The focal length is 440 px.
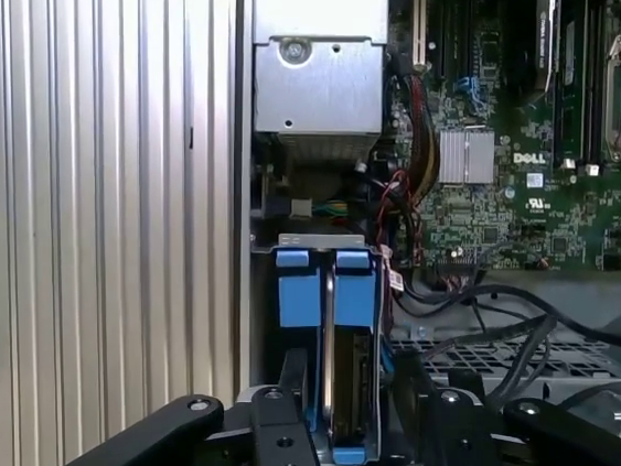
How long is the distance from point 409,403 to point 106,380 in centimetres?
33.6

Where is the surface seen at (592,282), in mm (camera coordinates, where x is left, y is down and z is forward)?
(-243, 43, 368)

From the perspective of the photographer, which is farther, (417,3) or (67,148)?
(67,148)

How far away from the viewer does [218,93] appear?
0.380 meters

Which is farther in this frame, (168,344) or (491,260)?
(168,344)

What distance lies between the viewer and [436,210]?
0.354 metres

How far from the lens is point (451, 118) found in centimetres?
35.3

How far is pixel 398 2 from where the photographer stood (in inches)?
13.58

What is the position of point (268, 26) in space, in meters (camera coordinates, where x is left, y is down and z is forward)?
(0.020, -0.099, 0.209)

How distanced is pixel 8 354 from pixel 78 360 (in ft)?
0.204

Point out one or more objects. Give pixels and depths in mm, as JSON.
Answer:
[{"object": "disk", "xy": [330, 339], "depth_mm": 232}, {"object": "green motherboard", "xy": [516, 196], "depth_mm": 354}]

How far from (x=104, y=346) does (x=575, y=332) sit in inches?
15.54

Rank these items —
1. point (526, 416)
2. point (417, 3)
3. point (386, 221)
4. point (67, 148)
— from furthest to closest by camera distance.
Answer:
point (67, 148) > point (417, 3) > point (386, 221) > point (526, 416)

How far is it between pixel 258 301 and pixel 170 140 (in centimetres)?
20.3

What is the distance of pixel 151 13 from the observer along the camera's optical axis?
0.379m

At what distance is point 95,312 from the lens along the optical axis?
0.379m

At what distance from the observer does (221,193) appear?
380 millimetres

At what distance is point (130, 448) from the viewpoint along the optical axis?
91 millimetres
